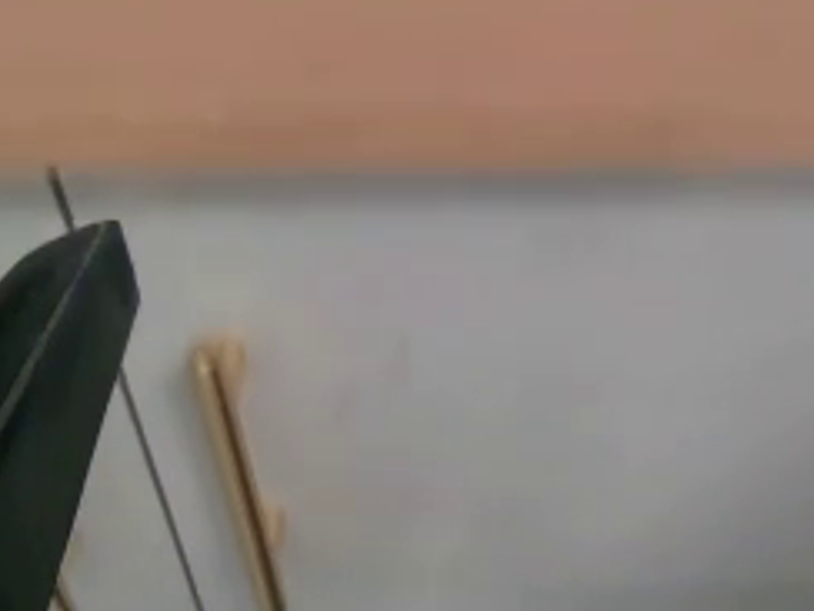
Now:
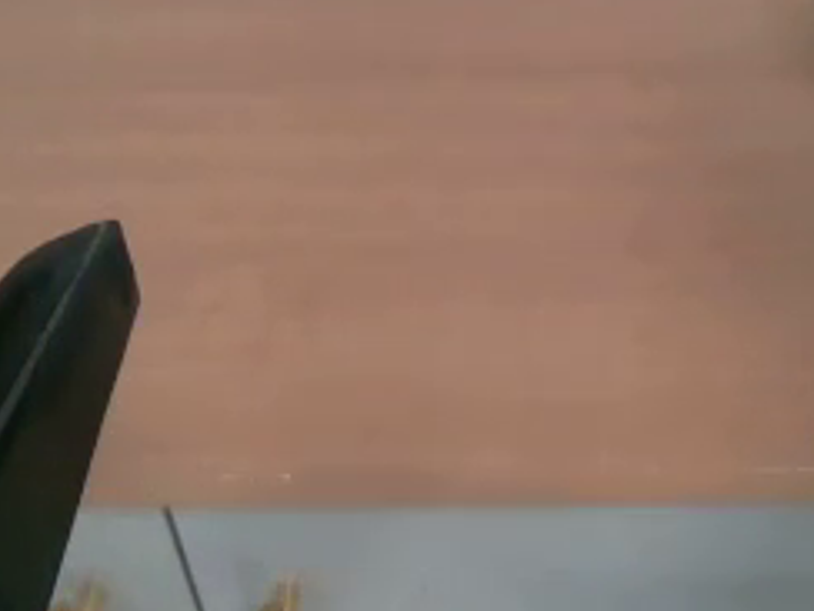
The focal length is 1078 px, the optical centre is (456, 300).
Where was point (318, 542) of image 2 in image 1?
[263, 219]
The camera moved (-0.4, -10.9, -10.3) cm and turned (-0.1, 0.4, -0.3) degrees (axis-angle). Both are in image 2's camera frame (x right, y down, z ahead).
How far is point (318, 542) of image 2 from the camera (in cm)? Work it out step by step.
Match in image 1: (263, 219)
Lens distortion: small
Corrected for the turn = (263, 219) rotated by (0.1, -0.4, 0.3) degrees = (256, 216)
Disparity in y = 216 − 542 = -326 px
Pixels from centre = 216 − 300 = -84 px
Depth = (focal length × move down − pixels from centre × move ahead) / disparity = (1078 × (-10.9) − (-84) × (-10.3)) / (-326) = (-11750.2 − 865.2) / (-326) = -12615.4 / (-326) = 38.7 cm
